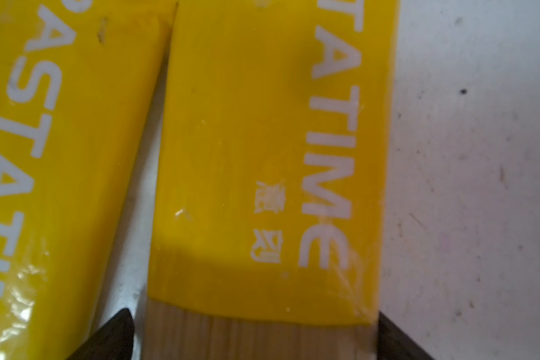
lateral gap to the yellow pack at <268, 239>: 0.8 centimetres right
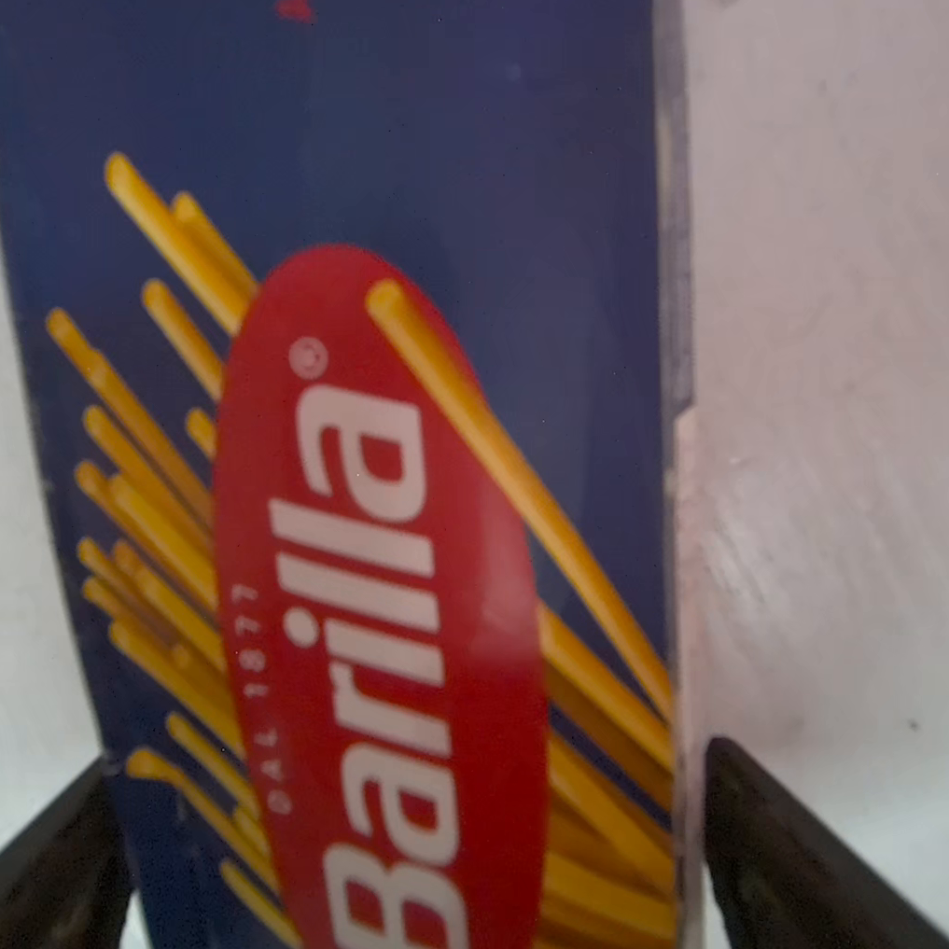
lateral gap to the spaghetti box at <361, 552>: 0.4 centimetres left
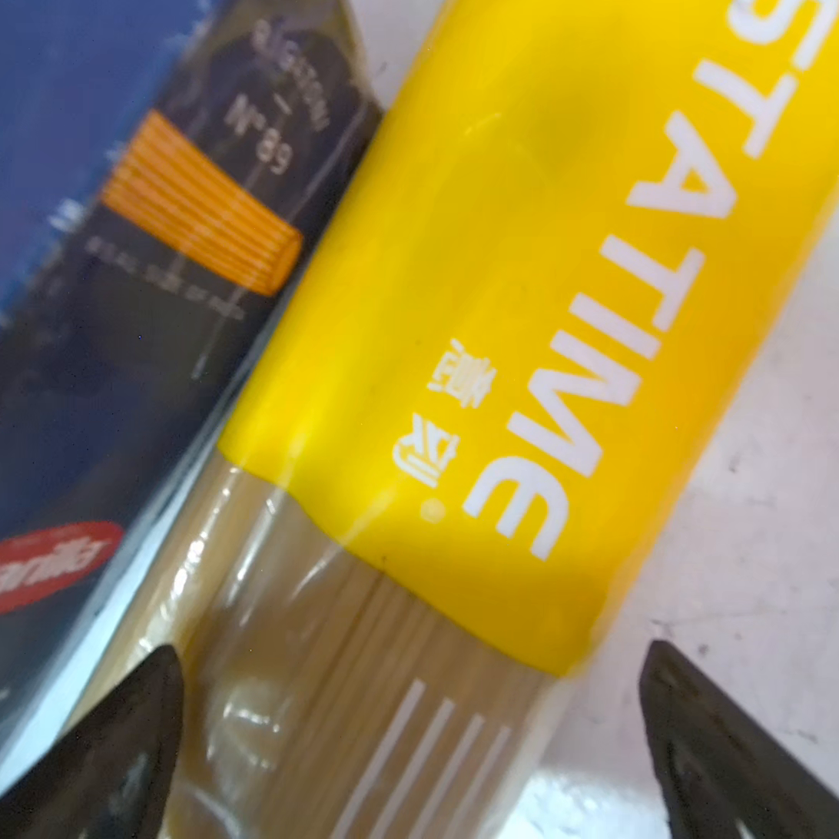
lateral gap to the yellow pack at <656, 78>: 4.2 centimetres right
